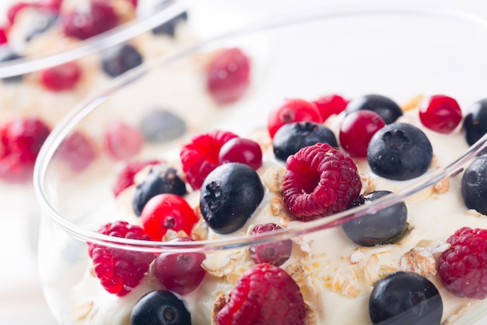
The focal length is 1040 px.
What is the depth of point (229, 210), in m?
0.231
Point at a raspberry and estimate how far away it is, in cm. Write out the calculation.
Location: (320, 181)
Edges: (284, 199), (355, 165)
Span in pixels = √((355 - 284)² + (199 - 165)²) = 79 px
Physical span ≈ 1.7 cm
Depth = focal length · physical span / span in pixels = 1040 · 1.7 / 79 = 22.4 cm
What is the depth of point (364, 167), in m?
0.248
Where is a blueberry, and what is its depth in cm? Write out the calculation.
Location: (230, 196)
Edges: (213, 229), (247, 165)
Span in pixels = √((247 - 213)² + (229 - 165)²) = 72 px
Physical span ≈ 1.6 cm
Depth = focal length · physical span / span in pixels = 1040 · 1.6 / 72 = 23.1 cm
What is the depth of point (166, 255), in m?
0.212
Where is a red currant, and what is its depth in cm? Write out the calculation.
Location: (167, 215)
Edges: (141, 218), (194, 213)
Span in pixels = √((194 - 141)² + (218 - 213)²) = 53 px
Physical span ≈ 1.3 cm
Depth = focal length · physical span / span in pixels = 1040 · 1.3 / 53 = 25.5 cm
